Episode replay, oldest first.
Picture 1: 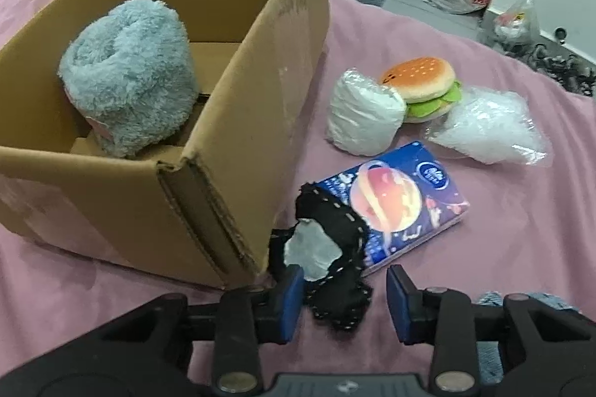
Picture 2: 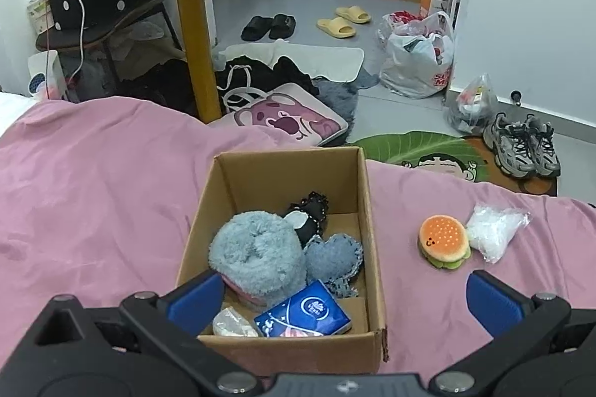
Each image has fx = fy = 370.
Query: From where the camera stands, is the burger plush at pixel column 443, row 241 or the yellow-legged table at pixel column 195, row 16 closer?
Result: Between the burger plush at pixel column 443, row 241 and the yellow-legged table at pixel column 195, row 16, the lens is nearest to the burger plush.
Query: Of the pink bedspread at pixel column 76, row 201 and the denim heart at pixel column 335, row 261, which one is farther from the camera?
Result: From the camera's viewpoint, the farther of the denim heart at pixel column 335, row 261 and the pink bedspread at pixel column 76, row 201 is the pink bedspread.
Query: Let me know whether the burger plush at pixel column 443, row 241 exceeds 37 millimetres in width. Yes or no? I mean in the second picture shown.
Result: Yes
